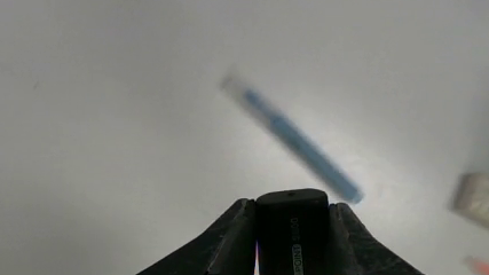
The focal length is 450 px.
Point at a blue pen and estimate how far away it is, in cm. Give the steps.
Position in the image: (293, 139)
Opposite edges: (227, 78), (360, 199)
Size in pixels = sqrt((360 - 227)**2 + (199 - 78)**2) = 180 px
Physical size ~ 12.1 cm
Distance from the camera = focal length * physical size / size in pixels = 450 * 12.1 / 180 = 30.2 cm
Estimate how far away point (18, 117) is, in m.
0.240
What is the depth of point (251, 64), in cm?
28.9
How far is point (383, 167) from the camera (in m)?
0.323
